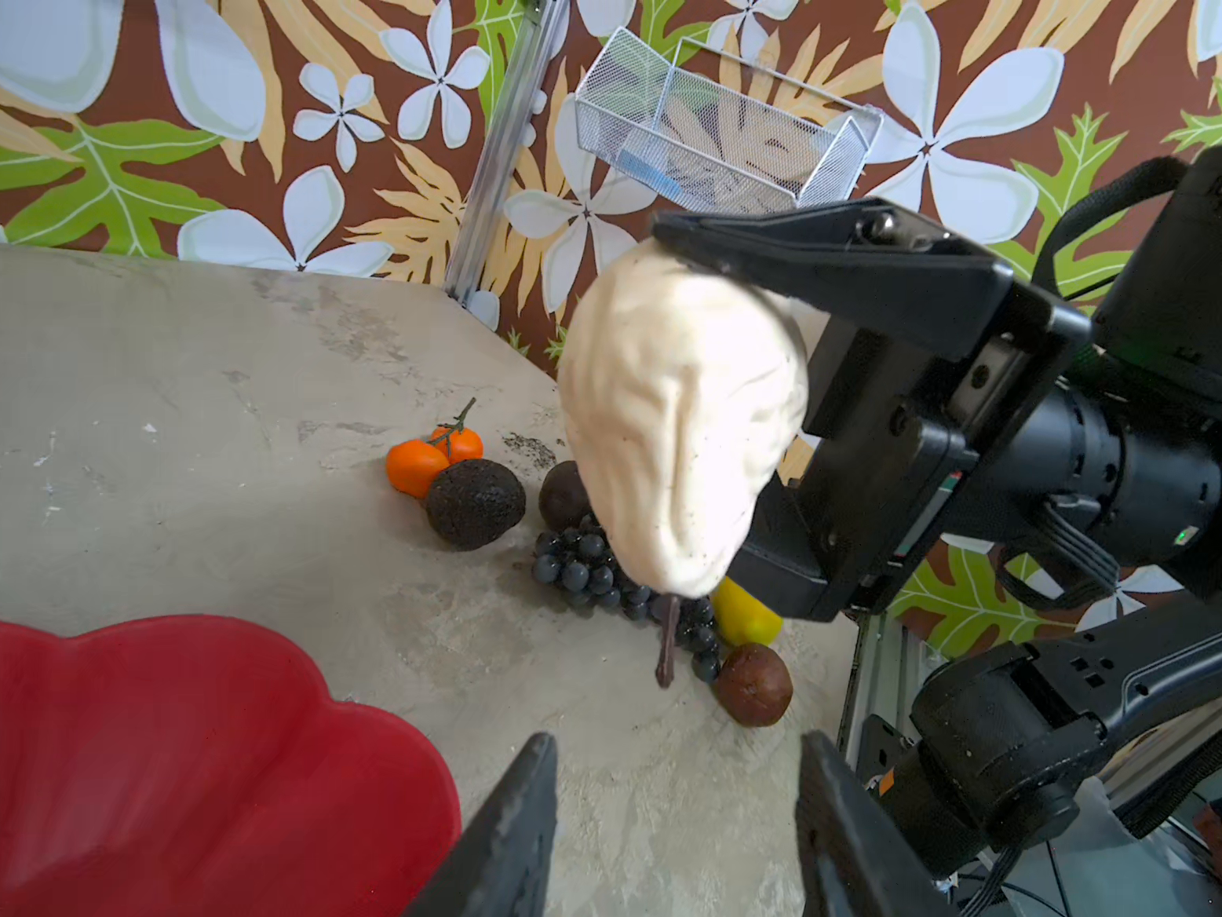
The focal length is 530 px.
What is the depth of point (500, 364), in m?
0.656
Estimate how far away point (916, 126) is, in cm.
53.7
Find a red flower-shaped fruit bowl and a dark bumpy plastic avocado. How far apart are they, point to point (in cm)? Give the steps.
Red flower-shaped fruit bowl: pixel (159, 790), depth ≈ 19.8 cm
Dark bumpy plastic avocado: pixel (473, 502), depth ≈ 35.7 cm
Gap in the image plane ≈ 10.7 cm
Depth gap = 35.7 − 19.8 = 15.9 cm
Total distance = √(gap in the image plane² + depth gap²) = √(10.7² + 15.9²) = 19.2 cm
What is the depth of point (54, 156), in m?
0.420
